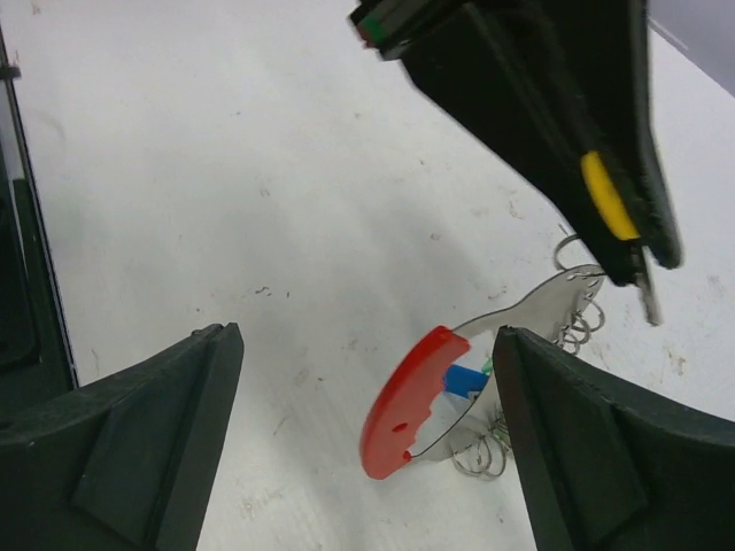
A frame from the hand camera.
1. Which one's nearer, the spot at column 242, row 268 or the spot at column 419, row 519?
the spot at column 419, row 519
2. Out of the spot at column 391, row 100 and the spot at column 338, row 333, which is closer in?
the spot at column 338, row 333
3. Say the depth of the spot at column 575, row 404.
9.1 cm
